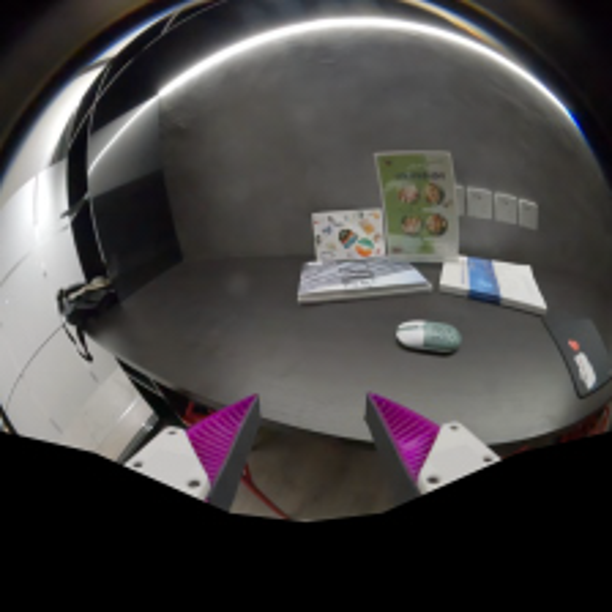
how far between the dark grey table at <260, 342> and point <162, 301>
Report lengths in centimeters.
~42.1 centimetres.
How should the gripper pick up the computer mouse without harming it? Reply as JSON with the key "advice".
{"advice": "Grip it gently by its two long sides and avoid pressing down on the buttons."}
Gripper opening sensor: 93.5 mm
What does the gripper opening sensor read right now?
The gripper opening sensor reads 93.5 mm.
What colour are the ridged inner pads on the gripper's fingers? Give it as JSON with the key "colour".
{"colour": "magenta"}
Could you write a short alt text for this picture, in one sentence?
A two-fingered gripper faces a table holding a mouse, printed cards and a few flat items.
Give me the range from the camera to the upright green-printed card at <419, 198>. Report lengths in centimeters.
~52.9 centimetres.
